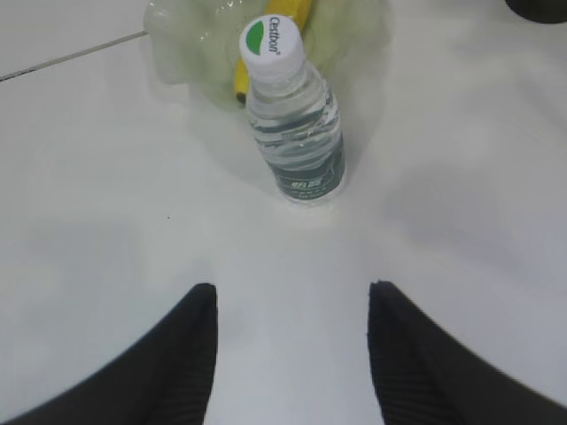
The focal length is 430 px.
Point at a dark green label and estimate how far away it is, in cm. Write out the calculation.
Pixel: (306, 185)
Edges: (280, 188), (344, 160)
Apparent span = √((344 - 280)² + (188 - 160)²) = 70 px
True span ≈ 5.3 cm
Distance = focal length · true span / apparent span = 430 · 5.3 / 70 = 32.6 cm
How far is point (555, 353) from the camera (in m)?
0.300
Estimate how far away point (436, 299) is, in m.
0.327
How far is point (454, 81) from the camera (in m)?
0.395
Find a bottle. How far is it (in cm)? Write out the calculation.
Pixel: (292, 106)
Edges: (250, 123), (333, 94)
Apparent span = √((333 - 250)² + (123 - 94)²) = 88 px
True span ≈ 5.5 cm
Distance = focal length · true span / apparent span = 430 · 5.5 / 88 = 26.9 cm
